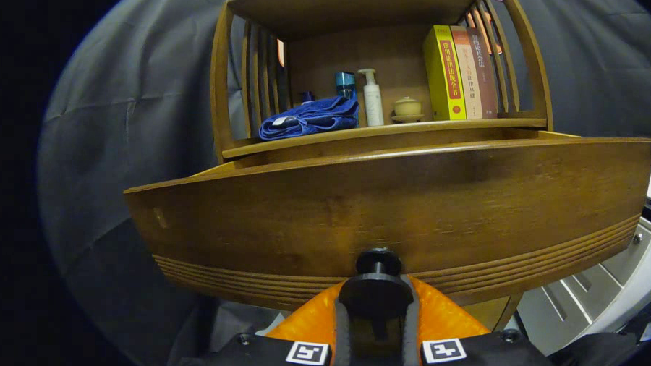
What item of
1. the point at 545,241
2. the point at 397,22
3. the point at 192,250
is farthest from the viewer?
the point at 397,22

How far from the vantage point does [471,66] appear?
16.28 inches

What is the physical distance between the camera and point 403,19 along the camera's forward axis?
53.5cm

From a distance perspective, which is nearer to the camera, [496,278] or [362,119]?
[496,278]

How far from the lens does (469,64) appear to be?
1.358 ft

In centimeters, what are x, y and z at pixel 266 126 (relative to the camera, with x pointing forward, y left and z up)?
(49.4, 13.3, 13.9)

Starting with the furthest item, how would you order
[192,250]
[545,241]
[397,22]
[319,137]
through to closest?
[397,22] → [319,137] → [192,250] → [545,241]

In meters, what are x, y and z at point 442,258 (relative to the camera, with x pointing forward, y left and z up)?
(0.136, -0.075, -0.058)

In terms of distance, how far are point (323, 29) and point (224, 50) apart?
37.5cm

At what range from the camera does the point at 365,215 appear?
0.138 meters

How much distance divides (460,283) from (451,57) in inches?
21.48

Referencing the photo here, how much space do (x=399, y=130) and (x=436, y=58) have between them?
0.333 m

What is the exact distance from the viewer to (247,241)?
0.167m

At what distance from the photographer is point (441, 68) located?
17.46 inches

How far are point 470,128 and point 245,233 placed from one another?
1.114 ft

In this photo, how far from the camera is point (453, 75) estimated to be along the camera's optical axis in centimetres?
43.3

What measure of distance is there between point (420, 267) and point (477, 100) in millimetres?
496

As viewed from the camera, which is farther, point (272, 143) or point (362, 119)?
point (362, 119)

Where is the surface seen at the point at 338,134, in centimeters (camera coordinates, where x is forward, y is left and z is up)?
(35.0, -1.7, 8.4)

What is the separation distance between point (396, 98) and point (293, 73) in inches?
13.36

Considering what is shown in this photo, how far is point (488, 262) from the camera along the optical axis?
0.129 meters

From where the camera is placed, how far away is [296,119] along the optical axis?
45.7cm
